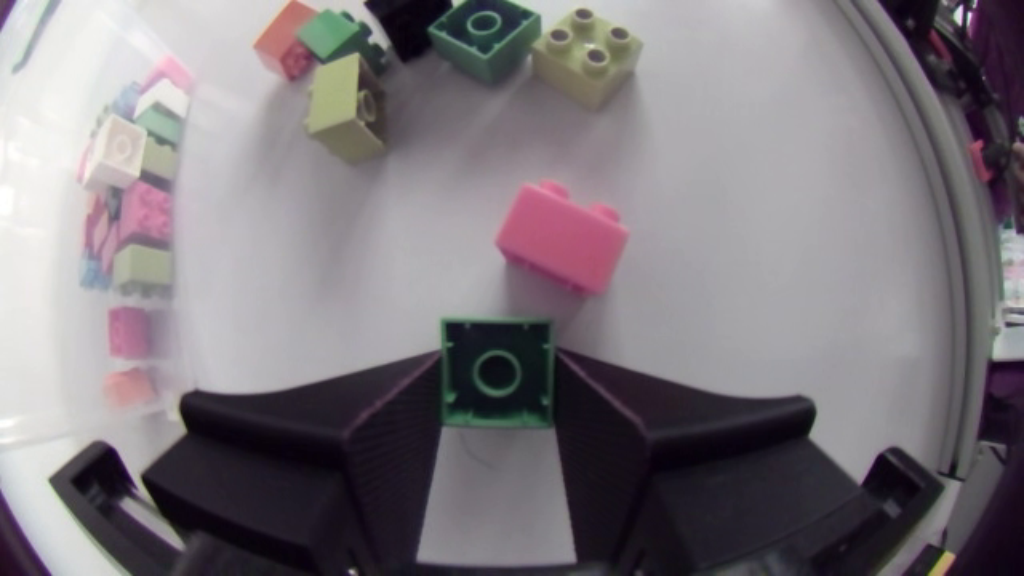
To grasp the red-pink brick at (559,237), what opening width is needed? In cm, please. No need to be exact. Answer: About 2 cm across.
How far does the red-pink brick at (559,237) extend at its longest? In cm, please. No need to be exact. Answer: Best guess, 3 cm.
Estimate how far the red-pink brick at (559,237) lies from the green duplo brick at (498,372) in the physical scene. In cm, please. No need to be exact. Answer: About 4 cm, straight-line.
